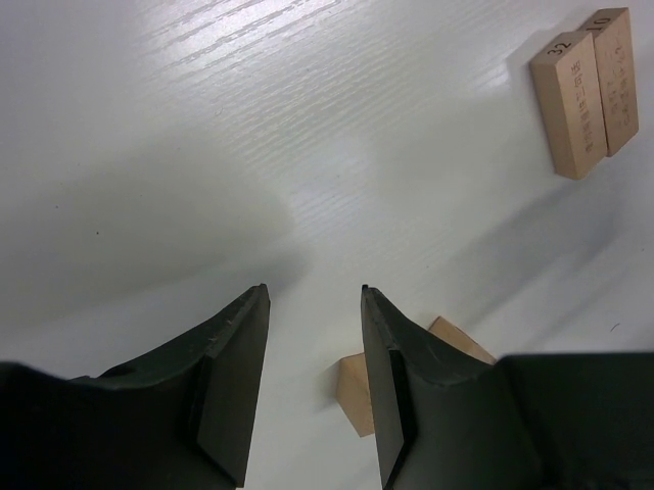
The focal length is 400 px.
The pale block near column 564, row 68 is on the left or the right of the end effector?
Answer:
right
